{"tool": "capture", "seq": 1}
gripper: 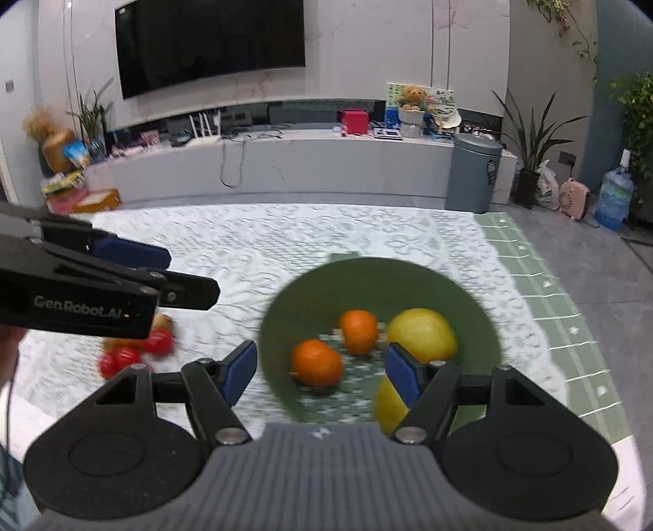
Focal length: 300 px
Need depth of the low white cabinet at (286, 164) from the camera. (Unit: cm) 156.0
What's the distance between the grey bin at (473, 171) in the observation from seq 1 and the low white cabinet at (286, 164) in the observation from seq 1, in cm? 96.2
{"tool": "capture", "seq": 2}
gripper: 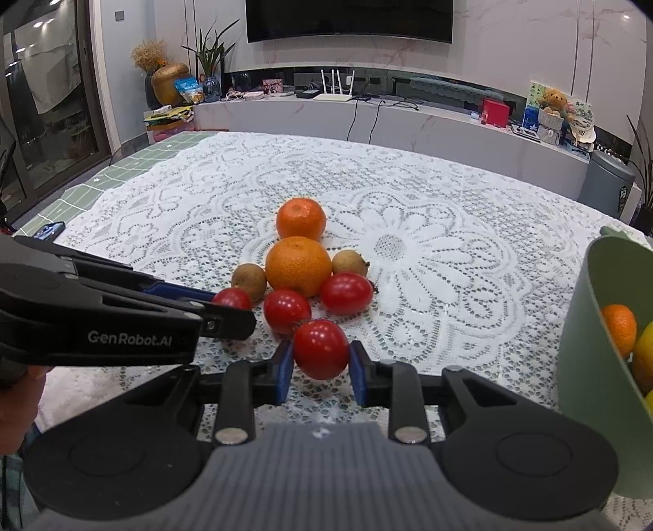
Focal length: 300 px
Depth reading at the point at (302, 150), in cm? 48.3
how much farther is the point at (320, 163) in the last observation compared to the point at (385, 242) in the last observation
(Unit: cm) 16.1
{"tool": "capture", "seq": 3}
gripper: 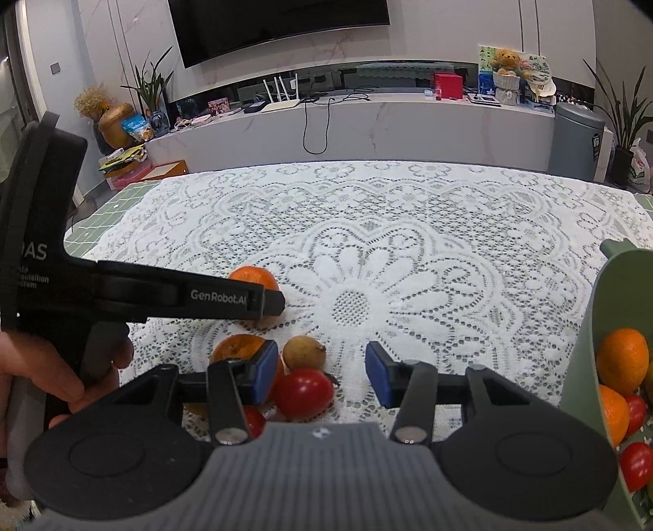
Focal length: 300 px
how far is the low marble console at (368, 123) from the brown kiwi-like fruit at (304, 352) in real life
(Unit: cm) 140.1
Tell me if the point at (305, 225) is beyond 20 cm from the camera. Yes
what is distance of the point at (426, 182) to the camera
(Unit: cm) 37.1
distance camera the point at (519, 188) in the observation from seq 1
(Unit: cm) 152.1
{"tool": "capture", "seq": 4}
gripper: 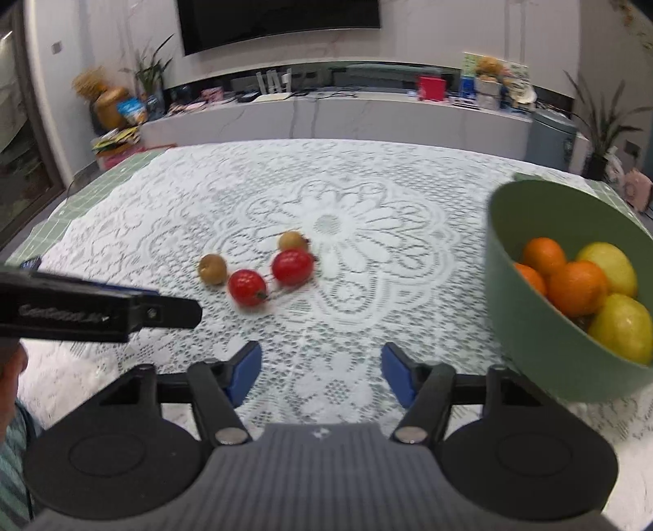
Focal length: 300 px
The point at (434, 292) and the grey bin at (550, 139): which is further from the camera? grey bin at (550, 139)
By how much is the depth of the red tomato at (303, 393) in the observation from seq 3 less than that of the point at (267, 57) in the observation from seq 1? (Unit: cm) 117.4
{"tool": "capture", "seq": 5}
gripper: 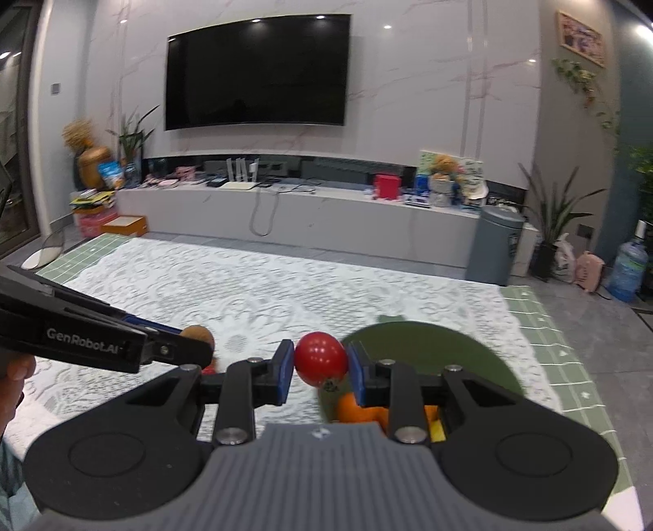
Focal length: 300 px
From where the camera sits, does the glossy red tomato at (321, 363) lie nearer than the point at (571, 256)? Yes
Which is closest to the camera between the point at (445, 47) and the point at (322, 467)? point at (322, 467)
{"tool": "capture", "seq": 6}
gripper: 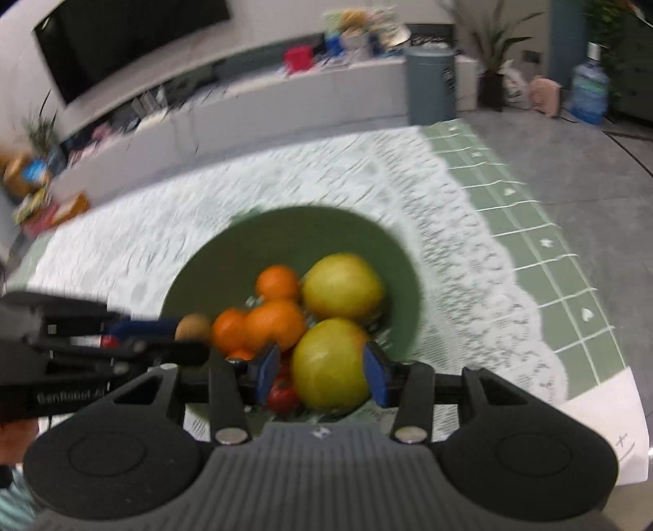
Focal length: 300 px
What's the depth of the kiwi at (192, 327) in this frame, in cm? 18.4
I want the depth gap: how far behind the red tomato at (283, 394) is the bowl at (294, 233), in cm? 7.0
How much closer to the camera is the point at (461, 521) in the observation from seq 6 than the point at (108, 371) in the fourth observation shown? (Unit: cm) 16.5
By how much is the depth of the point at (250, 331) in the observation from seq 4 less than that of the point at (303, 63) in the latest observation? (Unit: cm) 108.1
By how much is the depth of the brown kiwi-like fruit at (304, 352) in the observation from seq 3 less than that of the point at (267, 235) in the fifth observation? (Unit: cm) 157.3
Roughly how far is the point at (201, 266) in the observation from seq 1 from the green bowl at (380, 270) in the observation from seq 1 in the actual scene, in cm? 27.9
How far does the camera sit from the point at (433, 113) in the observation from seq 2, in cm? 128.5
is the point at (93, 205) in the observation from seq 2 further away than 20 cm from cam Yes
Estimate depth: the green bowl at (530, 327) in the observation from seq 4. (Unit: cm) 13.0
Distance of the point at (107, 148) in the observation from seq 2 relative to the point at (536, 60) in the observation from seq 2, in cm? 325.9
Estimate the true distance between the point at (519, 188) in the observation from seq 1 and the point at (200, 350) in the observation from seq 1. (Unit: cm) 189.6
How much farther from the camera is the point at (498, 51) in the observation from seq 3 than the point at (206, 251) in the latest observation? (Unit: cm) 77.3
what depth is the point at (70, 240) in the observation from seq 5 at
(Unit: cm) 178.1
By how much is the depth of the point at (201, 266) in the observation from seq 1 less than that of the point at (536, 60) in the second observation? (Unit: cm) 54.2
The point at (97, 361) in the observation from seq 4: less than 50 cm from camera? Yes
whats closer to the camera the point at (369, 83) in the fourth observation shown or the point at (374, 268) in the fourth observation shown point at (374, 268) in the fourth observation shown
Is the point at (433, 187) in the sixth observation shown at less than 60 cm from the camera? Yes
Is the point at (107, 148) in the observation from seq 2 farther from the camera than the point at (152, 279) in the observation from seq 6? Yes
